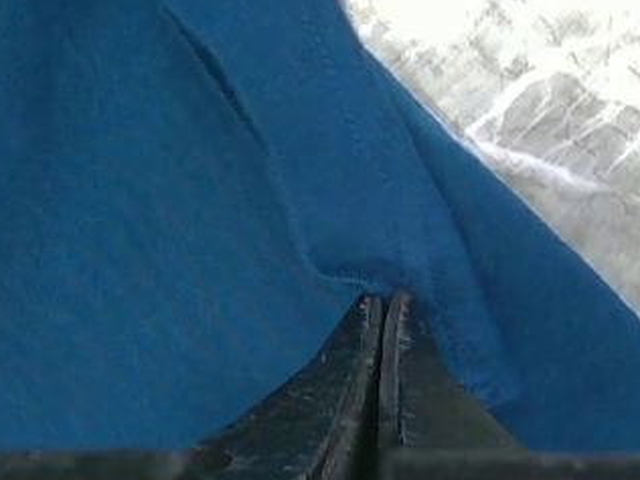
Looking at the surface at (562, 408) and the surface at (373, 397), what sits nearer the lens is the surface at (373, 397).
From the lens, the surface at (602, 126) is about six inches away.
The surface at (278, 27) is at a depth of six inches.
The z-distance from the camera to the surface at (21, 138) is six inches.
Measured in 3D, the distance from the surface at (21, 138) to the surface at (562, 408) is four inches.
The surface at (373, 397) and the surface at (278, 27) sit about three inches from each other.
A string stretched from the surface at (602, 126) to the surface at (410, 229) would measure two inches.
